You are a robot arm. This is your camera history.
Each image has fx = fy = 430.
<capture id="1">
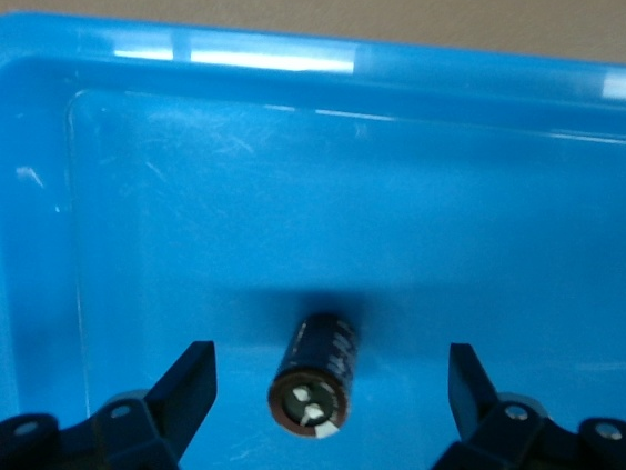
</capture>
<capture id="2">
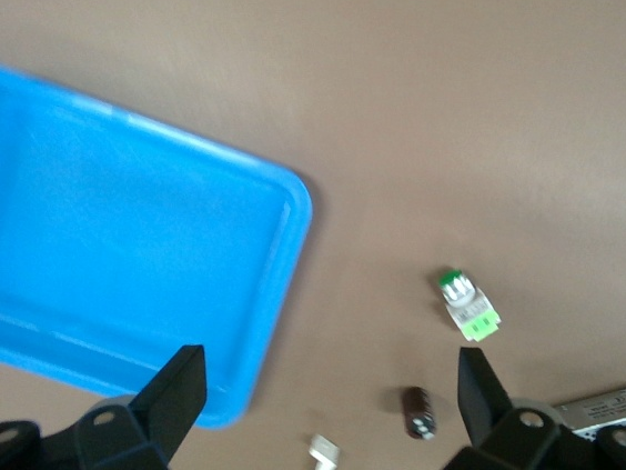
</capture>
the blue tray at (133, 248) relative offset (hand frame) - 8 in to the left, then 0 in up, then 10 in forward
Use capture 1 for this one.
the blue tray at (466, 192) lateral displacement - 2 in to the right
